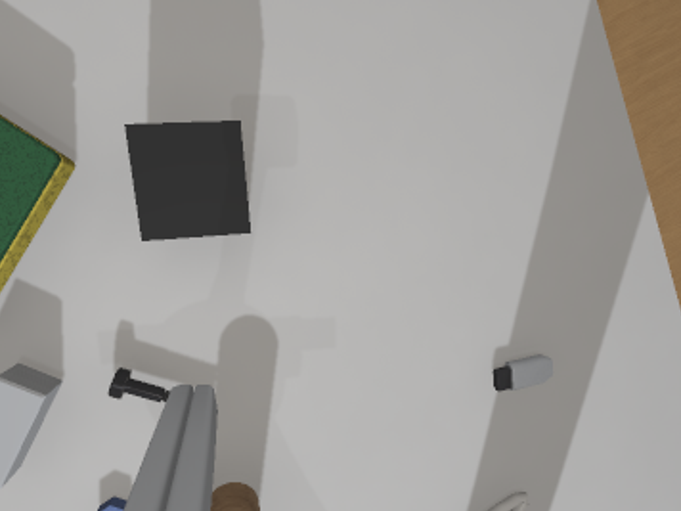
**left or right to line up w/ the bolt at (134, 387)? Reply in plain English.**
Relative to my fingers, the bolt at (134, 387) is on my left.

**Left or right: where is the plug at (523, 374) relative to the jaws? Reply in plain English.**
With the gripper as reference, the plug at (523, 374) sits to the right.

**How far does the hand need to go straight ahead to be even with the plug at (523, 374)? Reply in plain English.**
In the gripper's forward direction, the gap from the tips to the plug at (523, 374) measures 10 centimetres.

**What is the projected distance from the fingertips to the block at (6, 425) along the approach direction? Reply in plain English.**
The approach-axis offset between the TCP and the block at (6, 425) is 5 centimetres.

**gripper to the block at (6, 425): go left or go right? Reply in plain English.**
For alignment with the block at (6, 425), the direction of travel is left.

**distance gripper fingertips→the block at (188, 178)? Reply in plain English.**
From the fingertips, the distance to the block at (188, 178) comes to 10 centimetres.

